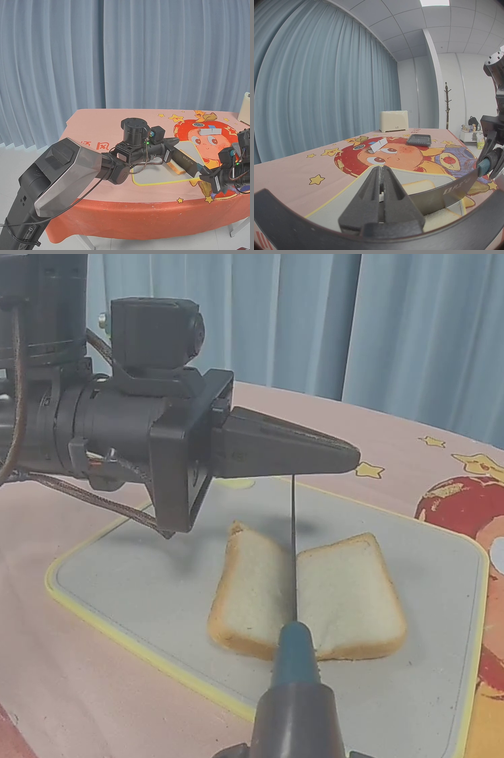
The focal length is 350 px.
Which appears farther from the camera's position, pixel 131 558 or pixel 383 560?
pixel 131 558

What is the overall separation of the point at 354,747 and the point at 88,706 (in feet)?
0.397

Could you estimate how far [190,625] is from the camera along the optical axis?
176 millimetres

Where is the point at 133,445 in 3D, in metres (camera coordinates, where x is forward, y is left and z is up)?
(0.167, 0.056, 0.030)

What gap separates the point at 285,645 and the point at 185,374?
136 mm

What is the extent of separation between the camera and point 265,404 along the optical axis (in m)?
0.538

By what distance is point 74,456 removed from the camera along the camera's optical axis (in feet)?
0.547

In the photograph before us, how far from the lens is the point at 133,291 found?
1.453 metres

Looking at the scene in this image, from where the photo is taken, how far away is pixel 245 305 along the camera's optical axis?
1.165 metres

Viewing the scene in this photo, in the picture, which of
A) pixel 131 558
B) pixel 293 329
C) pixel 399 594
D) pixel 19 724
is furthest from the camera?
pixel 293 329

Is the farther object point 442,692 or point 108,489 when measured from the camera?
point 108,489

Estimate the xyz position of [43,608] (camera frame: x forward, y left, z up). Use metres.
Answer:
(0.191, 0.127, -0.056)

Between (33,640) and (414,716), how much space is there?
0.660 ft

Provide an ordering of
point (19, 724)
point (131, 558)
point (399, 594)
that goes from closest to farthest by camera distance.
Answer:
point (19, 724)
point (399, 594)
point (131, 558)

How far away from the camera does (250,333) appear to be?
47.29 inches

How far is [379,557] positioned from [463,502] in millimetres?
156

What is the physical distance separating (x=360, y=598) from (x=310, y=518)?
9.5cm

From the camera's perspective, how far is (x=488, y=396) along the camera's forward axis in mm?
813

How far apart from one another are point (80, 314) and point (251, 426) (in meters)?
0.107

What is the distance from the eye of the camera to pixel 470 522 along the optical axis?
267 mm

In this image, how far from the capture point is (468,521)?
26.9 cm

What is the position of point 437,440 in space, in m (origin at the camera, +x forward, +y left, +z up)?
(0.442, -0.249, 0.098)

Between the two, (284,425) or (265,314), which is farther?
(265,314)
